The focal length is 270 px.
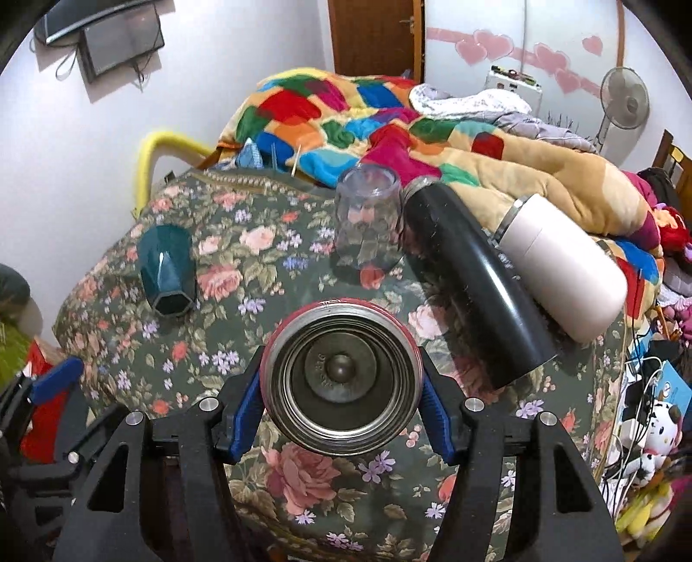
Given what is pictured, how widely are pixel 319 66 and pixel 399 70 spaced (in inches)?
31.02

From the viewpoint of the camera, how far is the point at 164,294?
0.221 metres

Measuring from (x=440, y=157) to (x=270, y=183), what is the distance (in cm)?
37.9

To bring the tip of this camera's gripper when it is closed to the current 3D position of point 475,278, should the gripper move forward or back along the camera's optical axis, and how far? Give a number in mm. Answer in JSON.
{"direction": "forward", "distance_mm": 52}

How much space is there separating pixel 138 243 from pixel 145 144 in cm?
112.1

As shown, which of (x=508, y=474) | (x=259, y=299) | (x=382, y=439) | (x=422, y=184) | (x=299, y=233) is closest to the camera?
(x=382, y=439)

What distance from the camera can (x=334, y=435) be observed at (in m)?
0.089

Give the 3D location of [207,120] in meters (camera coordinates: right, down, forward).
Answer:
(-0.747, -0.954, 1.193)

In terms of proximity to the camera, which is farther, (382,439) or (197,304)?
(197,304)

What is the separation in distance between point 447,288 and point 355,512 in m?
0.195

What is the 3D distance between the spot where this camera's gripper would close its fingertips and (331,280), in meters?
0.138

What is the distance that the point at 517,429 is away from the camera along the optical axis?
62 millimetres

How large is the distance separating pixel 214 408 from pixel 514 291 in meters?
0.194

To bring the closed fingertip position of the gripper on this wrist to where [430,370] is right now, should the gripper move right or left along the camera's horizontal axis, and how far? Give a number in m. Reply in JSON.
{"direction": "right", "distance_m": 0.034}

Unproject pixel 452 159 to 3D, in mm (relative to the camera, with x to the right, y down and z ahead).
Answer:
(259, -284, 516)

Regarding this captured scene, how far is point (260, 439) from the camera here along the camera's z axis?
0.184 meters

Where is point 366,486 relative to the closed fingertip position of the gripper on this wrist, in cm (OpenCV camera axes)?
(2.0, 11.2, 2.7)

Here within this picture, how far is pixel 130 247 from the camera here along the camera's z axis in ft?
1.271

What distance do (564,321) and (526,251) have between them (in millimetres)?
75

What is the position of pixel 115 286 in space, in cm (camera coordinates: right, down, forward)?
(-38.9, 0.2, 35.0)

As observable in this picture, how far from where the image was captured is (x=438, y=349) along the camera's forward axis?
210 millimetres

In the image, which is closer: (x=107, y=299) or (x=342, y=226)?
(x=342, y=226)

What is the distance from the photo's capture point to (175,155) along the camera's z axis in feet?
3.611

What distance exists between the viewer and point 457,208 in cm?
21.3

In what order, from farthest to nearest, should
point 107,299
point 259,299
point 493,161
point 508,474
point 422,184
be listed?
point 493,161
point 107,299
point 259,299
point 422,184
point 508,474

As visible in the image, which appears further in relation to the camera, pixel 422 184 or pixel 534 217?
pixel 422 184

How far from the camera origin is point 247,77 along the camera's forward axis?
4.281 ft
